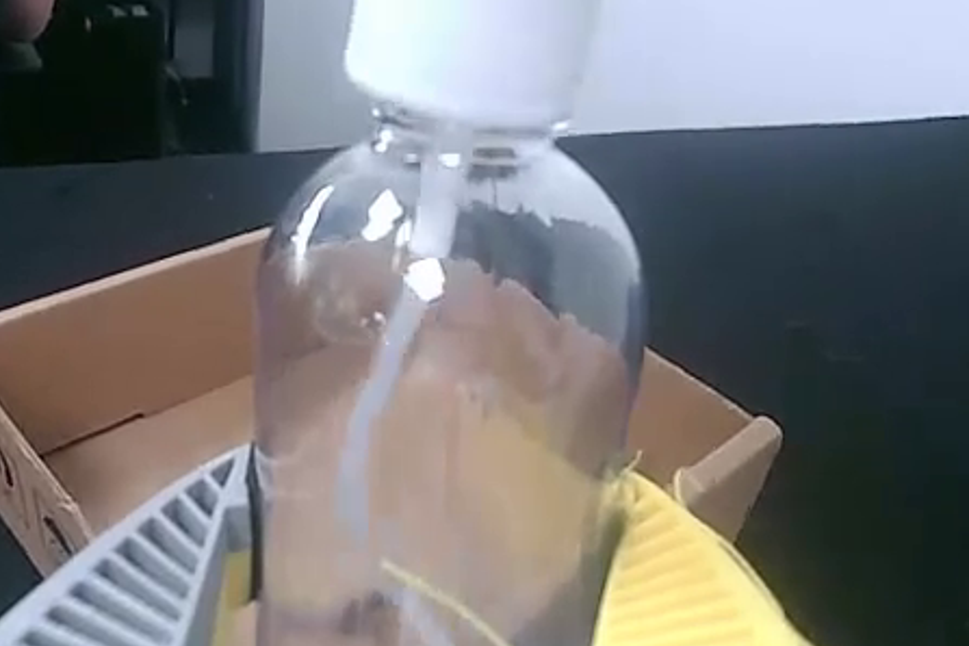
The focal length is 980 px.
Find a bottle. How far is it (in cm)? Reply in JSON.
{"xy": [454, 282], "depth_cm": 9.2}
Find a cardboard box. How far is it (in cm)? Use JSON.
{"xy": [96, 391], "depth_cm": 29.1}
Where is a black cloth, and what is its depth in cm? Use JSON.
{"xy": [883, 287], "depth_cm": 44.7}
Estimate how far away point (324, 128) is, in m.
2.04
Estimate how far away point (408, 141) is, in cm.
9.4
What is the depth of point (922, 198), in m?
0.53
